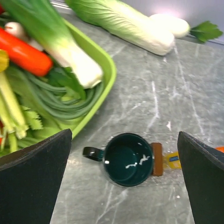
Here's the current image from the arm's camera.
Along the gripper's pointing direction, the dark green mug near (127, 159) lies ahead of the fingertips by 8.7 cm.
